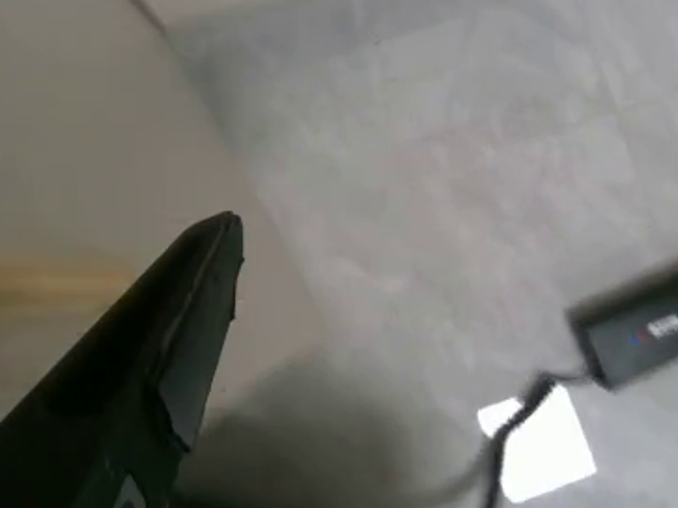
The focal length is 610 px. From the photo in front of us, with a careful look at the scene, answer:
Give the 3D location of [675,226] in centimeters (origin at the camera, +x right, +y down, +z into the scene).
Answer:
(46.4, -3.7, 78.7)

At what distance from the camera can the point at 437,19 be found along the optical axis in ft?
2.70

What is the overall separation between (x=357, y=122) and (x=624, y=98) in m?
0.37

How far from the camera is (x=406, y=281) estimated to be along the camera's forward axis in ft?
2.66

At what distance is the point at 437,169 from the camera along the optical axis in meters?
0.81

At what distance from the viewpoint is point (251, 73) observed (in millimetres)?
845

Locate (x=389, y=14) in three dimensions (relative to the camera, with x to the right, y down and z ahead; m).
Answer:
(0.070, -0.329, 0.833)

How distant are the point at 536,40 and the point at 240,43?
0.40 meters

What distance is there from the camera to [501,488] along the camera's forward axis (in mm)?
808

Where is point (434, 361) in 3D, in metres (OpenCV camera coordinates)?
(0.128, 0.144, 0.809)

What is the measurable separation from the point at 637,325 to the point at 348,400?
398mm

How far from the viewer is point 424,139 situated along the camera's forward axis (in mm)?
812

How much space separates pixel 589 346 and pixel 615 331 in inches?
1.61

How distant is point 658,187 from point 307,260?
1.603 ft

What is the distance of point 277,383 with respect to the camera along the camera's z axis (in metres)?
0.81

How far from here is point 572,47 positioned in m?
0.80

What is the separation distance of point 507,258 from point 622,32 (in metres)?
0.35

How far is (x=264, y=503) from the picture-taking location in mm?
825
